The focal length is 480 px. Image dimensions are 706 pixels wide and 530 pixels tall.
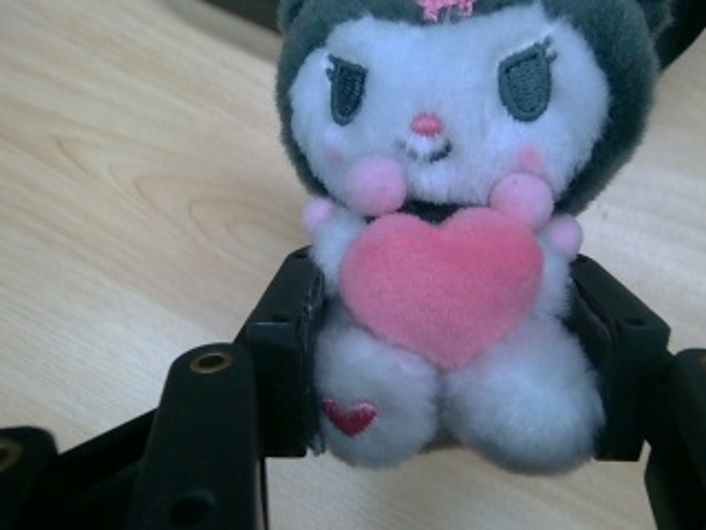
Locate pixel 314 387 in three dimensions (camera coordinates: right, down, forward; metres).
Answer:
(-0.006, 0.020, 0.079)

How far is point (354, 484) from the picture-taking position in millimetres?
201

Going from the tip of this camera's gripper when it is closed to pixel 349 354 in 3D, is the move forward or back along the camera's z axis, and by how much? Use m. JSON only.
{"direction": "back", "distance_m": 0.036}

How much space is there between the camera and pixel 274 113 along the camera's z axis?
23.2 cm

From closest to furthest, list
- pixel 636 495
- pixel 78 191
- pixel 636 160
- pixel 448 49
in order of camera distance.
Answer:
pixel 448 49, pixel 636 495, pixel 636 160, pixel 78 191

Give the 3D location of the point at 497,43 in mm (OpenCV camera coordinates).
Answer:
(21, -32, 67)

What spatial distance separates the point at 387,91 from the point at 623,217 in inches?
6.81

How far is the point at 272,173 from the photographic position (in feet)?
0.746

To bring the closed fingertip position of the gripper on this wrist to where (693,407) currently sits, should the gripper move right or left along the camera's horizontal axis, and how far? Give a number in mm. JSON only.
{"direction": "right", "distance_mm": 24}

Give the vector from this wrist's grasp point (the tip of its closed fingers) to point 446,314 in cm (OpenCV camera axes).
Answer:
(-0.6, 0.1, -4.3)

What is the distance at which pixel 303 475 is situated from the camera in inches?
8.04

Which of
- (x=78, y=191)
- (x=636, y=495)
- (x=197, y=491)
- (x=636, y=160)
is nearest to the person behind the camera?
(x=197, y=491)

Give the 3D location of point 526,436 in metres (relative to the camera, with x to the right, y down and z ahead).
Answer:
(0.025, 0.024, 0.066)

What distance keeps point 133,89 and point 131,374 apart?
0.136 metres

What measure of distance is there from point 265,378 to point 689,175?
21.4cm

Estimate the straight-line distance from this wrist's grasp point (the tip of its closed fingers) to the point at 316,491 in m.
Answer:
0.131

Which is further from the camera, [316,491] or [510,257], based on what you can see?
[316,491]

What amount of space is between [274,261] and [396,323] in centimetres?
15.5

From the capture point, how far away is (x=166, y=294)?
225 millimetres

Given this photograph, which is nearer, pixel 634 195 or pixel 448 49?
pixel 448 49

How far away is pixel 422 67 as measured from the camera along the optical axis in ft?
0.232

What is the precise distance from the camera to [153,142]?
238 millimetres

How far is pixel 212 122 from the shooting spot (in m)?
0.235

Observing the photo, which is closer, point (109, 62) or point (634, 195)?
point (634, 195)

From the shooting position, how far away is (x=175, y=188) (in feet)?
0.763

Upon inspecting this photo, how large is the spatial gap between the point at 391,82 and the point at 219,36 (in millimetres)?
203

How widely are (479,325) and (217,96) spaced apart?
8.21 inches
